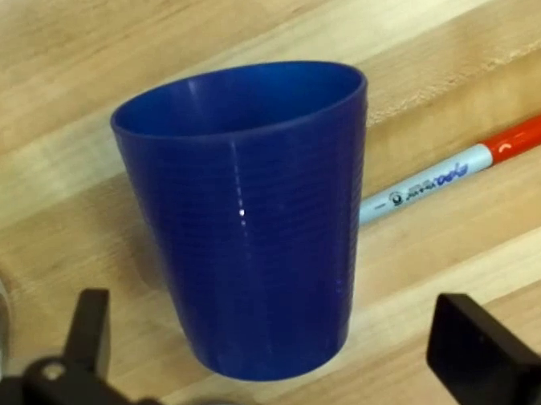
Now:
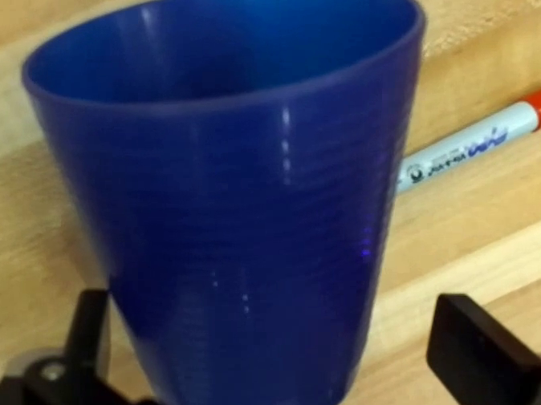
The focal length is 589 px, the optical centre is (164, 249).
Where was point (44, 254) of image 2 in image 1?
[120, 257]
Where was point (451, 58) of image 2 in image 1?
[424, 110]
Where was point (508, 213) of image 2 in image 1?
[487, 230]
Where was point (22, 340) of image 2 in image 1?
hidden
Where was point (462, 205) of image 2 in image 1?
[447, 223]
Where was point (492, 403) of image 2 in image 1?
on the gripper
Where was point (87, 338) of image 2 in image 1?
on the gripper
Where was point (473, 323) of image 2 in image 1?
on the gripper
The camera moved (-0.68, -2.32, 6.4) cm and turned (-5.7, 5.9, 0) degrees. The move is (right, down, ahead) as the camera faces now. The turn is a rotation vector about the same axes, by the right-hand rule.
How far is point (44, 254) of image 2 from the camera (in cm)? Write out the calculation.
Same point in image 1: (120, 257)
Lens distortion: small
Without the rotation = (120, 257) rotated by (5.7, -5.9, 0) degrees = (58, 198)
Parallax in y = 198 - 254 = -56 px
Pixels from centre = 198 - 249 = -51 px
Depth = (focal length × move down - pixels from centre × move ahead) / parallax = (589 × (-2.32) - (-51) × 6.4) / (-56) = (-1366.48 - (-326.4)) / (-56) = -1040.08 / (-56) = 18.6 cm
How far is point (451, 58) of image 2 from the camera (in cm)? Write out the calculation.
Same point in image 1: (424, 110)
Lens distortion: small
Without the rotation = (424, 110) rotated by (5.7, -5.9, 0) degrees = (361, 53)
Parallax in x = 361 - 451 = -90 px
Pixels from centre = 361 - 164 = 197 px
Depth = (focal length × move right - pixels from centre × move ahead) / parallax = (589 × (-0.68) - 197 × 6.4) / (-90) = (-400.52 - 1260.8) / (-90) = -1661.32 / (-90) = 18.5 cm
